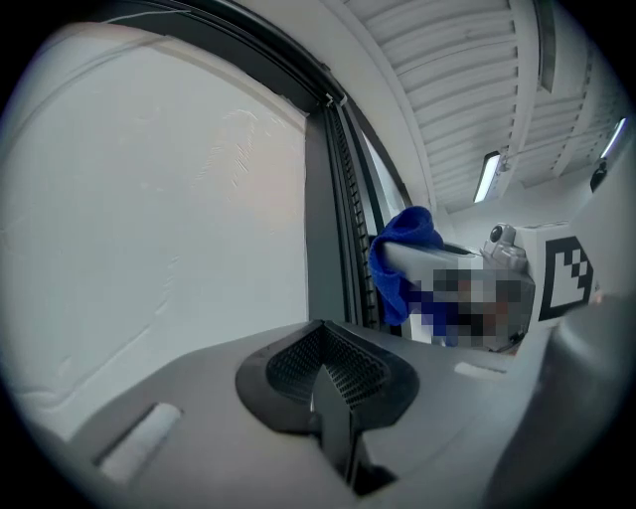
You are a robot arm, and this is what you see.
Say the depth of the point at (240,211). 14.8 centimeters
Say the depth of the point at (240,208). 14.9 centimeters
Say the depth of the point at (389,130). 109.4 centimeters
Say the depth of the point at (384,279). 12.3 centimeters
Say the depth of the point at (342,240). 17.7 centimeters
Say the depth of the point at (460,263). 8.0 centimeters
